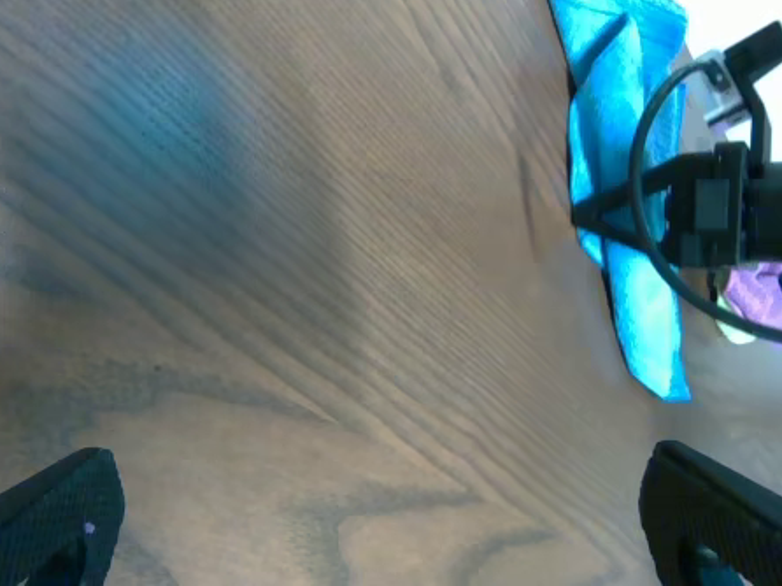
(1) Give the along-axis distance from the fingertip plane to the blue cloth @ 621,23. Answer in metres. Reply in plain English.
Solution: Projected onto the approach axis, the distance from the fingertips to the blue cloth @ 621,23 comes to 0.341 metres.
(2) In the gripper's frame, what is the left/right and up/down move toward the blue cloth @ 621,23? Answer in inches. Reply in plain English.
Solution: In the tool frame, pointing the fingers straight at the blue cloth @ 621,23 calls for a shift of 6.6 inches right and 2.1 inches up.
